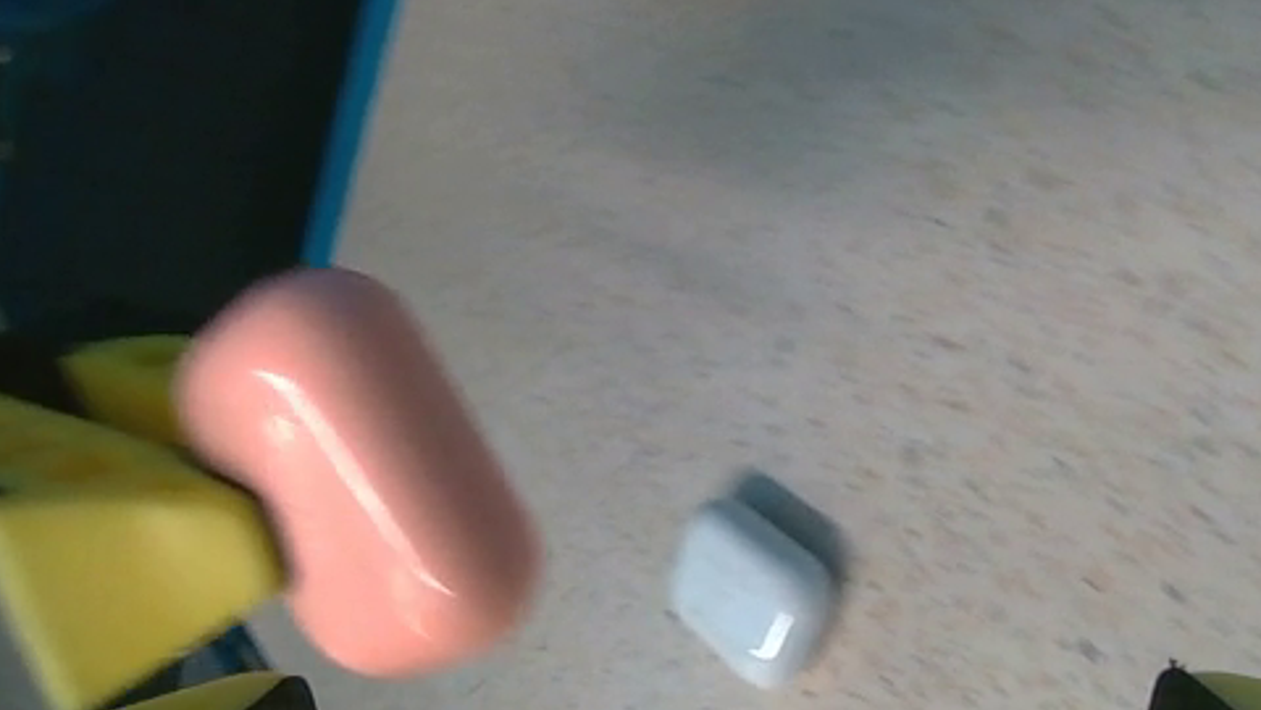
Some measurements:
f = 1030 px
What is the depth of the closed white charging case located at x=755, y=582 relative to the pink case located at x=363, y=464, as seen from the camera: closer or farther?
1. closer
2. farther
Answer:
2.
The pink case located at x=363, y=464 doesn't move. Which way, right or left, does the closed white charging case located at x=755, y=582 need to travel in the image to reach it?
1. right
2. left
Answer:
2.
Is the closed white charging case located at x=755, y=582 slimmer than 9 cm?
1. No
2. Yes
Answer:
2.
